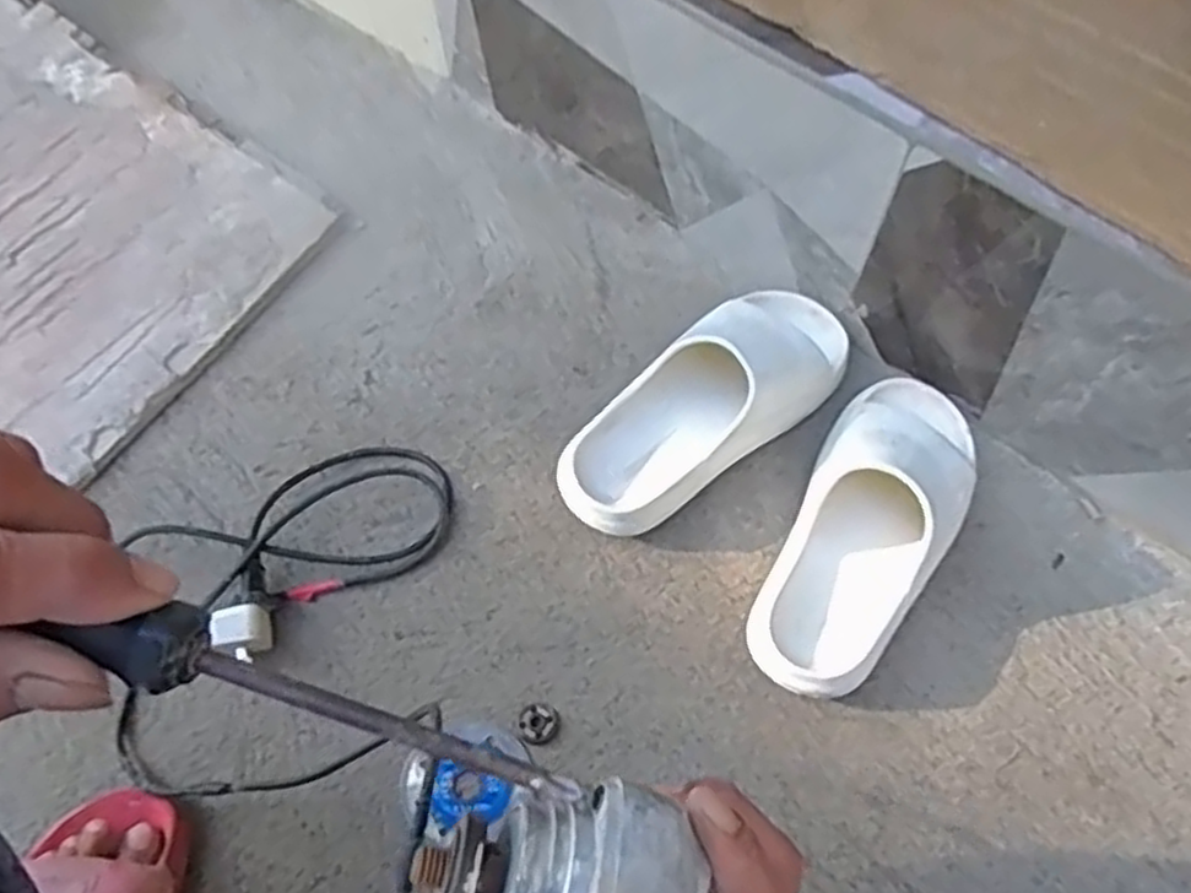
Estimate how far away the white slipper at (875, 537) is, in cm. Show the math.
Opposite edges: (933, 387), (798, 696)
True size across the line of sight ≈ 24.0 cm
Size in the image = sqrt((933 - 798)^2 + (696 - 387)^2) = 337 px
Focal length ≈ 900 px
Depth = focal length * true size / size in the image = 900 * 24.0 / 337 = 64.1 cm
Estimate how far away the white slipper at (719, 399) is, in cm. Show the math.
Opposite edges: (567, 507), (832, 313)
True size across the line of sight ≈ 24.8 cm
Size in the image = sqrt((832 - 567)^2 + (507 - 313)^2) = 328 px
Depth = focal length * true size / size in the image = 900 * 24.8 / 328 = 68.0 cm
